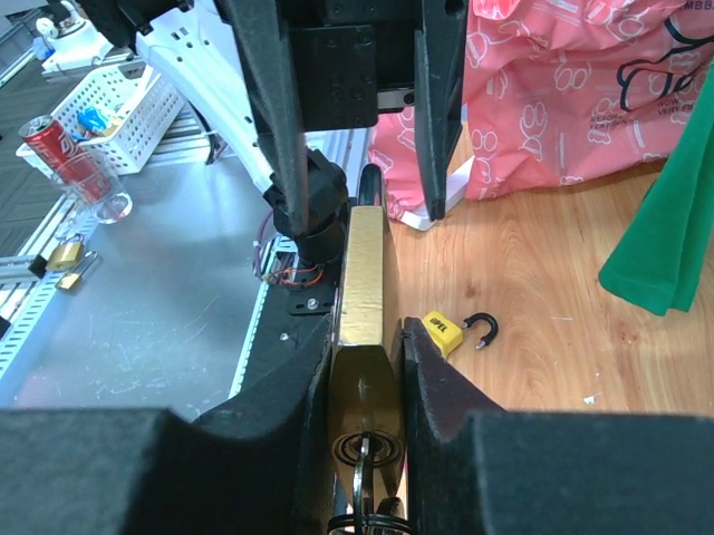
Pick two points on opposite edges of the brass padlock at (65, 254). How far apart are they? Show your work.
True span ≈ 6.1 cm
Endpoints: (47, 264), (83, 246)
Span in the image = √((83 - 47)² + (264 - 246)²) = 40 px
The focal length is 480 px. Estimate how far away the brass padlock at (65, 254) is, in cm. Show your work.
Distance from the camera = focal length × true span / span in the image = 480 × 6.1 / 40 = 73.2 cm
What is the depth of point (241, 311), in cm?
60.6
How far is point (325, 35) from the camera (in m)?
0.205
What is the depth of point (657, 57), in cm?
48.0
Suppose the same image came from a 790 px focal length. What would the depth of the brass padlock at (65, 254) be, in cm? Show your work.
Distance from the camera = focal length × true span / span in the image = 790 × 6.1 / 40 = 120.5 cm
